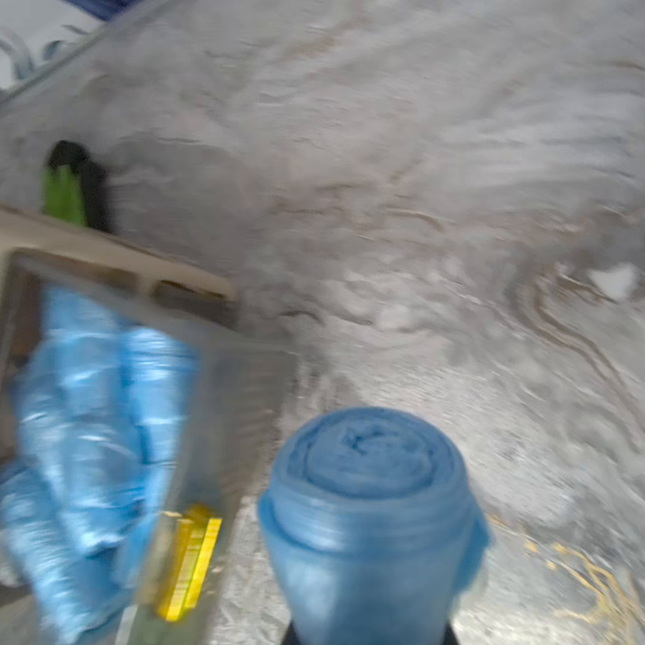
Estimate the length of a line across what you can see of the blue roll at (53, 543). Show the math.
Real span ≈ 9.8 cm
Edges: (14, 461), (94, 628)
Span in pixels = √((94 - 14)² + (628 - 461)²) = 185 px
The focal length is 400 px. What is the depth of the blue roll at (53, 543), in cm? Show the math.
Distance = focal length × real span / span in pixels = 400 × 9.8 / 185 = 21.2 cm
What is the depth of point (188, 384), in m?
0.192
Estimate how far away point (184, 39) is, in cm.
35.6
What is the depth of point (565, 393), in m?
0.225
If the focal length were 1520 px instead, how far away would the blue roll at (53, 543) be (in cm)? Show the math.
Distance = focal length × real span / span in pixels = 1520 × 9.8 / 185 = 80.5 cm
